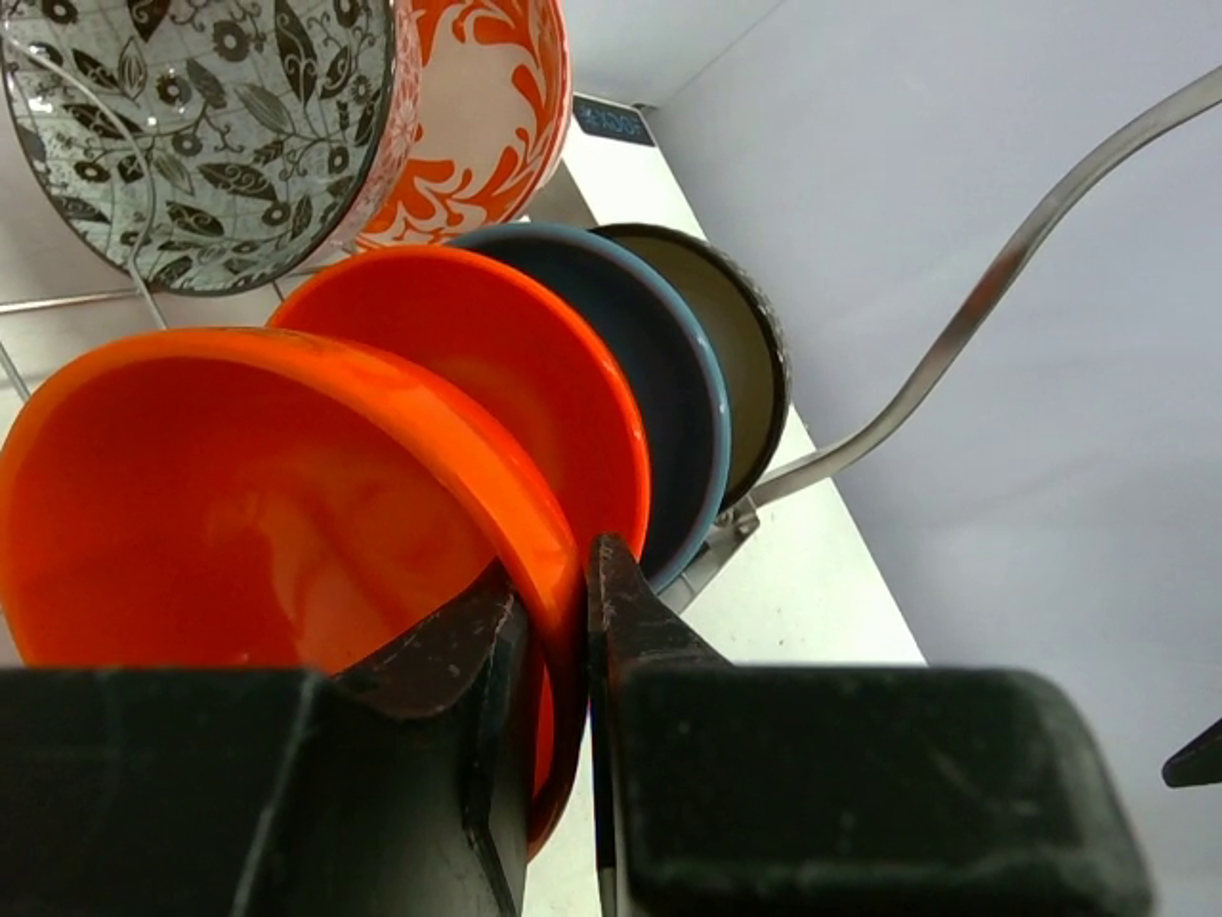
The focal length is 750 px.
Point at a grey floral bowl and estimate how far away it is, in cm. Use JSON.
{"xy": [193, 134], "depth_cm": 22.6}
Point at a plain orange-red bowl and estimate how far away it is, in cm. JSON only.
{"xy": [231, 518], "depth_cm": 15.7}
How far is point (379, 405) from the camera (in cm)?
10.6
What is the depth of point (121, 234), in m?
0.202
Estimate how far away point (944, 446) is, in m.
0.604
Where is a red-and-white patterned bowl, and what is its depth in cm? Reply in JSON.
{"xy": [480, 115], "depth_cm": 28.0}
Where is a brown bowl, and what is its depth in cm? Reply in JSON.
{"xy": [736, 344], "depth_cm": 24.7}
